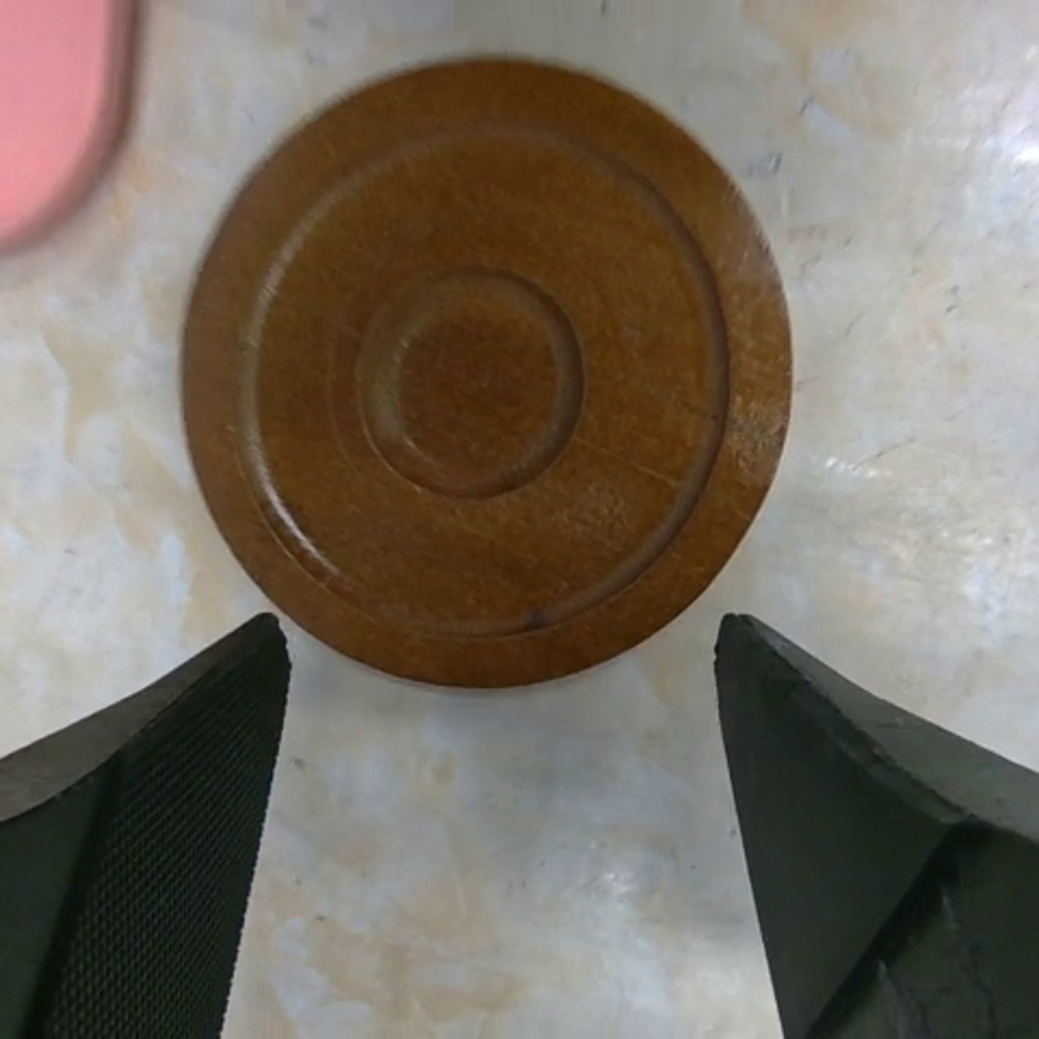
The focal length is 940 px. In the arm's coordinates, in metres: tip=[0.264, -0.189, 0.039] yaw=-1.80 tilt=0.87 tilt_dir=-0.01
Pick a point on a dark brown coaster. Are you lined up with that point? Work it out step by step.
Dark brown coaster: at (490, 369)
Going straight down, the gripper lands at: (525, 627)
Offset right in the picture ≈ -0.006 m
Offset up in the picture ≈ 0.045 m
Picture right, in the arm's axes = (cos(yaw), sin(yaw)) = (cos(-1.80), sin(-1.80)) = (-0.227, -0.974)
Picture up, in the arm's axes = (-sin(yaw), cos(yaw)) = (0.974, -0.227)
Move = offset right × picture right + offset up × picture up = -0.006 × (-0.227, -0.974) + 0.045 × (0.974, -0.227) = (0.045, -0.004) m
New position = tip + move = (0.264, -0.189) + (0.045, -0.004) = (0.309, -0.193) m
Length of the move = √(0.045² + (-0.004)²) = 0.045 m
Lined up (within 0.02 m)? 0.045 ≥ 0.02, so no
